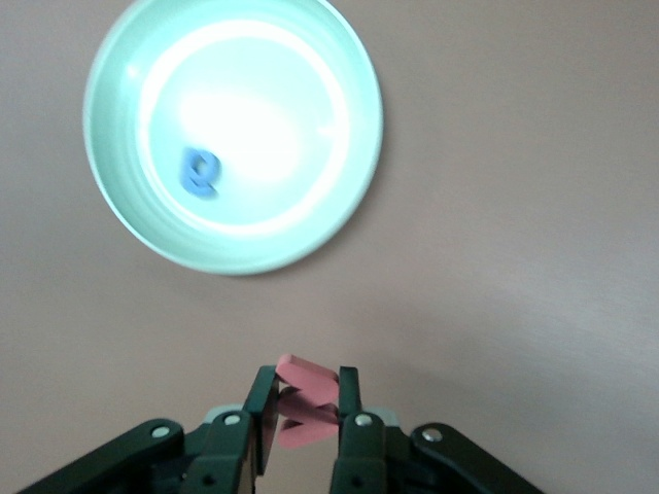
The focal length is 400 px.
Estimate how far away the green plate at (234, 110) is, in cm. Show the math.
Physical size ≈ 19.8 cm
Edges: (85, 137), (381, 137)
Size in pixels = 381 - 85 = 296 px
Depth = focal length * physical size / size in pixels = 400 * 19.8 / 296 = 26.8 cm
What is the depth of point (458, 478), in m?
0.094
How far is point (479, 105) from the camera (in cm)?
27.3
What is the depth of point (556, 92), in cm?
26.9
